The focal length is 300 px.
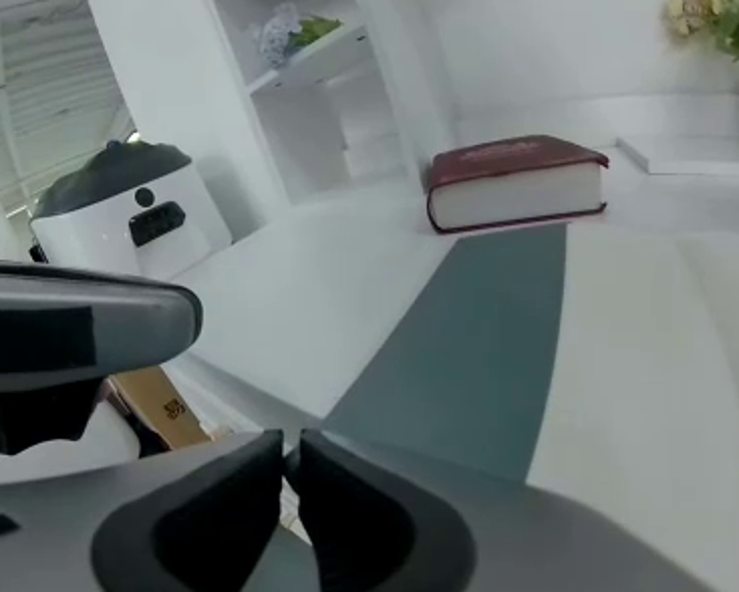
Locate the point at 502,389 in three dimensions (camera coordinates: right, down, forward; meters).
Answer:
(0.062, 0.042, 0.138)

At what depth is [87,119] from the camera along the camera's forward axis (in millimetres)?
2575

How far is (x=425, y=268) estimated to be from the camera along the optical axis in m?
0.236

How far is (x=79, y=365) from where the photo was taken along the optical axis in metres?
0.064

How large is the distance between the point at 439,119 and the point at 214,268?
44.8 centimetres

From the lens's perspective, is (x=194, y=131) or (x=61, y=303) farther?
(x=194, y=131)

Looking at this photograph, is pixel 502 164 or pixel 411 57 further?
pixel 411 57

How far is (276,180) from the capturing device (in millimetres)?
545

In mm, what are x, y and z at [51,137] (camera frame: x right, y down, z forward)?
(-4070, -2142, 2319)

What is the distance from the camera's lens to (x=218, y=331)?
0.234 meters

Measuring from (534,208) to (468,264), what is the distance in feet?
0.319

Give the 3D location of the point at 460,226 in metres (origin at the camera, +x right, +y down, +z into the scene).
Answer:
(0.084, -0.062, 0.279)

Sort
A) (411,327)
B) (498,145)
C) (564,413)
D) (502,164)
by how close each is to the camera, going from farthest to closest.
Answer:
(498,145)
(502,164)
(411,327)
(564,413)

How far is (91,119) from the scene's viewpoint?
2.631m

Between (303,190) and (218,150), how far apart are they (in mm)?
615

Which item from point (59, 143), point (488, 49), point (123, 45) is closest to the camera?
point (488, 49)

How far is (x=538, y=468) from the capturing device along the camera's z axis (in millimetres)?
114

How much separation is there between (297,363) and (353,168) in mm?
644

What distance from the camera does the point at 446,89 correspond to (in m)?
0.517

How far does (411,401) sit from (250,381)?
94 millimetres

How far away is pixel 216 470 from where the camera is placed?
68 mm

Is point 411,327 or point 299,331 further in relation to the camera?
point 299,331

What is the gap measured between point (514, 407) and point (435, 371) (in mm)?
39
